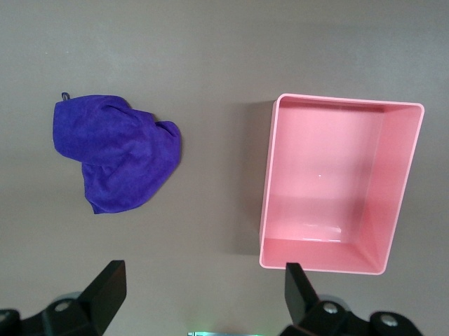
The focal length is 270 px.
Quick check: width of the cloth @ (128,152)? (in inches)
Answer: 9.7 in
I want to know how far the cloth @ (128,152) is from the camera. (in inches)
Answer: 21.9 in
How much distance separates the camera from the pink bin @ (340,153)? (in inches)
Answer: 22.0 in
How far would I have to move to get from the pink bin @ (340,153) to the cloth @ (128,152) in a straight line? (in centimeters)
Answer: 43.6 cm
